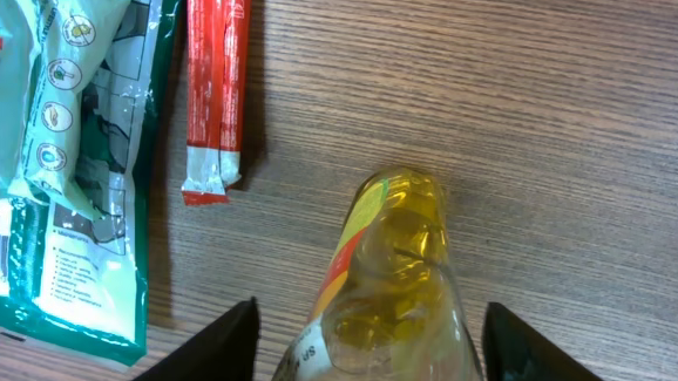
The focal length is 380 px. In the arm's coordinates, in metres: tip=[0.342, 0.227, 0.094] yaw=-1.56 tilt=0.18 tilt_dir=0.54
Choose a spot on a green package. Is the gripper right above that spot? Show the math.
Green package: pixel (73, 257)
Where the gripper would land: (390, 194)
Gap right in the image ≈ -0.180 m
Gap up in the image ≈ -0.042 m
Image right, in the arm's axes = (cos(yaw), sin(yaw)) = (cos(-1.56), sin(-1.56)) = (0.011, -1.000)
Image up, in the arm's axes = (-sin(yaw), cos(yaw)) = (1.000, 0.011)
Move = gap right · image right + gap up · image up = -0.180 · (0.011, -1.000) + (-0.042) · (1.000, 0.011) = (-0.044, 0.180) m
Target = tip + move = (0.342, 0.227) + (-0.044, 0.180) = (0.298, 0.407) m
Length of the move = √((-0.044)² + 0.180²) = 0.185 m
Lined up (within 0.02 m)? 0.185 ≥ 0.02, so no
